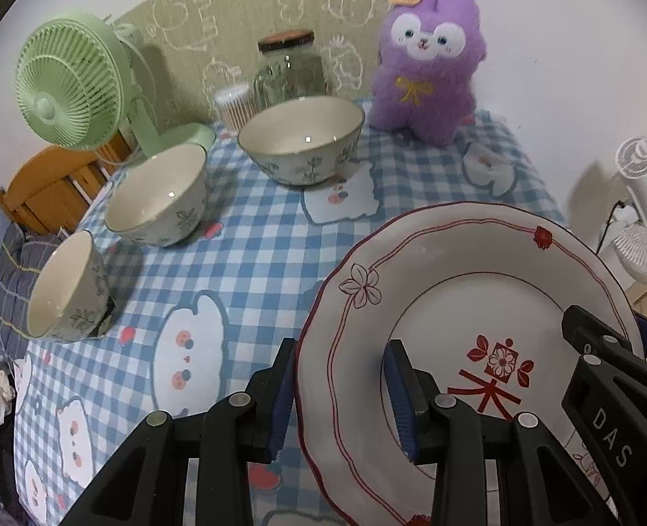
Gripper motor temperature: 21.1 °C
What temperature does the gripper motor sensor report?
21.1 °C
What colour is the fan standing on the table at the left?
The fan is light green.
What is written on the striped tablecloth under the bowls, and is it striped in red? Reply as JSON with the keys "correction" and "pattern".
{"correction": "The tablecloth is not striped in red, and no writing is clear on it.", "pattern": "blue and white checks with white cartoon animals"}
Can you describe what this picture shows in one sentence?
Black robot grippers are at a large patterned plate above a table with a checked cloth, where three bowls, a glass jar, a fan and a plush toy also sit.
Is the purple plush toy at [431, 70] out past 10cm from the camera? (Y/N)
Y
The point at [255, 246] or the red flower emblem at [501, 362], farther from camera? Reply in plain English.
Out of the point at [255, 246] and the red flower emblem at [501, 362], the one further from the camera is the point at [255, 246].
